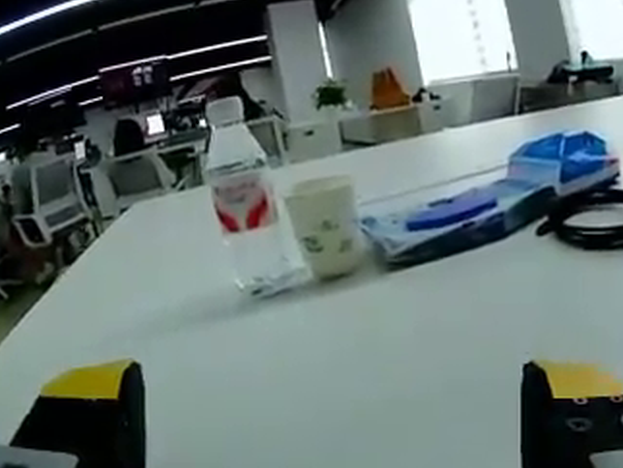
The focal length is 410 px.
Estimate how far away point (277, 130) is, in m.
2.77
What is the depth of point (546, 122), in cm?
106.8
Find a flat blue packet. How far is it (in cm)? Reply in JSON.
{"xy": [451, 215], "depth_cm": 42.2}
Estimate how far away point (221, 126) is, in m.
0.35
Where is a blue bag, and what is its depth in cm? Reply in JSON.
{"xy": [563, 157], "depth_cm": 47.4}
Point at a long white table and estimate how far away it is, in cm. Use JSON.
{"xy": [370, 345], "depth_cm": 26.1}
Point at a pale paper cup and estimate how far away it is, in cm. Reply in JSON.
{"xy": [326, 231], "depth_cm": 37.2}
